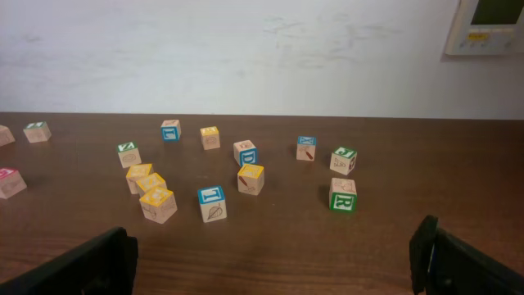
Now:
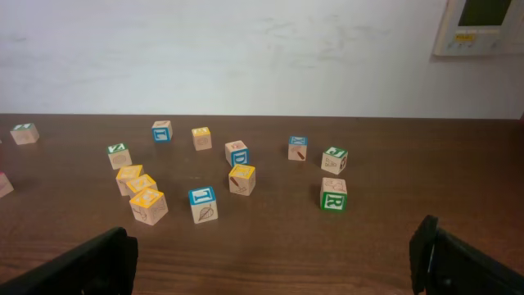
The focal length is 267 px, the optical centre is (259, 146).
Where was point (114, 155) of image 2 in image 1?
[124, 153]
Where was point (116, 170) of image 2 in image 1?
[126, 169]
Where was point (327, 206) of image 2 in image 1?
[336, 206]
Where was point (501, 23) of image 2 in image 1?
[515, 21]
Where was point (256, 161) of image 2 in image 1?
[265, 161]
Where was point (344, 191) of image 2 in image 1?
[353, 192]
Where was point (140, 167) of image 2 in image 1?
[149, 166]
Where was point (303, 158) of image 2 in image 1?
[311, 158]
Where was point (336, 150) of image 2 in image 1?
[345, 150]
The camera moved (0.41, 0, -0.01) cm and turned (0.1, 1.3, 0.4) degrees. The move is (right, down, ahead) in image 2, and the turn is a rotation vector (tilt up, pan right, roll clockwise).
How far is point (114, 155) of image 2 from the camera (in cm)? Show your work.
Same point in image 1: (124, 153)
Lens distortion: small
Without the rotation = (124, 153) rotated by (-0.1, -1.3, -0.4) degrees = (116, 155)
Parallax in x = 116 − 114 = 2 px, too small to triangulate
Estimated depth ≈ 43.0 cm
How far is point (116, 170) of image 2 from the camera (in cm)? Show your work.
Same point in image 1: (126, 169)
Lens distortion: small
Without the rotation = (126, 169) rotated by (-0.1, -1.3, -0.4) degrees = (118, 171)
Parallax in x = 118 − 116 = 2 px, too small to triangulate
Estimated depth ≈ 43.7 cm
